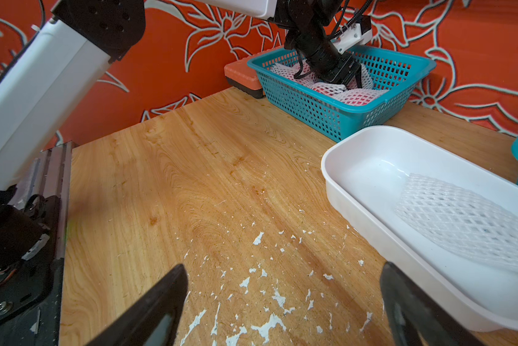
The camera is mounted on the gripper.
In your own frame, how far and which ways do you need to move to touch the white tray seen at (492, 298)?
To get to the white tray: 0.221 m right, 0.139 m down and 0.074 m forward.

